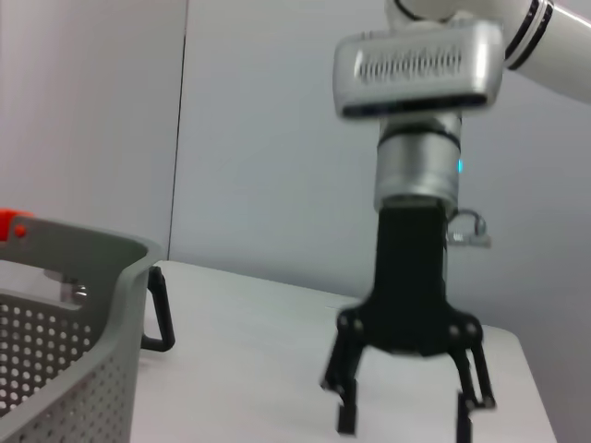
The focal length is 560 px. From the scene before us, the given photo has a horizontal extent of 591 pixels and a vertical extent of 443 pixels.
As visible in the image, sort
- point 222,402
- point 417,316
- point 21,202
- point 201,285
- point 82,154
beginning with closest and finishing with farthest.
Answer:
point 417,316, point 222,402, point 21,202, point 82,154, point 201,285

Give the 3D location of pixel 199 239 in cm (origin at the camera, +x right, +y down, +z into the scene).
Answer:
(-15.6, 2.4, 97.4)

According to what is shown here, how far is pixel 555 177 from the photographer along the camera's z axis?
857mm

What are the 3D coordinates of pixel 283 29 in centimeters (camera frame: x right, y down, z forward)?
(-0.8, -30.6, 88.1)

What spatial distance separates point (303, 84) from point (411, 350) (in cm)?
61.2

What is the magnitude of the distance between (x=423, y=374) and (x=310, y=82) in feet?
1.56

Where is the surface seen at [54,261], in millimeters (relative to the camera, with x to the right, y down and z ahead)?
(-170, 26, 413)

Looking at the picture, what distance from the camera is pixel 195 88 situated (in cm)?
92.1

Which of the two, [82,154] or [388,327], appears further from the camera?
[82,154]

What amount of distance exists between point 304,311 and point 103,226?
12.00 inches

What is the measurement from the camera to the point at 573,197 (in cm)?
85.8

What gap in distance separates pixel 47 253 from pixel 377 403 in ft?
1.18

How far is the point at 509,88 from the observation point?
2.777ft

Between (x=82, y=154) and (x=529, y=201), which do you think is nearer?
(x=82, y=154)

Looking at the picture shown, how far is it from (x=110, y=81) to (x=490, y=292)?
652 mm

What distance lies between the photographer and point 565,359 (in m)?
0.91

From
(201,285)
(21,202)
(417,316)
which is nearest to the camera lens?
(417,316)

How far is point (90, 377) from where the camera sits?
30.4 cm

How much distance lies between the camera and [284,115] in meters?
0.91

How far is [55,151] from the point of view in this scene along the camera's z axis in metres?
0.66

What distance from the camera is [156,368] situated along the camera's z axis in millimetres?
599

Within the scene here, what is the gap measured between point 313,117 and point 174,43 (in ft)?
0.80

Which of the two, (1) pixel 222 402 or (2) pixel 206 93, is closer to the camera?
(1) pixel 222 402
